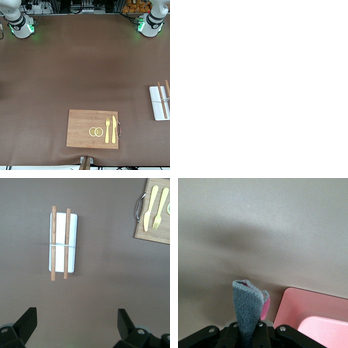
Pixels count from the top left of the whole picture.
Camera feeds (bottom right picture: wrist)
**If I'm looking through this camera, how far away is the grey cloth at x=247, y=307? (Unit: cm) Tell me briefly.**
11.1 cm from the camera.

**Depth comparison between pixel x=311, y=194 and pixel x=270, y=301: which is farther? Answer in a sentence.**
Pixel x=270, y=301 is the farther one.

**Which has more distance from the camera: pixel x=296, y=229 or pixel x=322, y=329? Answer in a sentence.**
The farther one is pixel x=322, y=329.

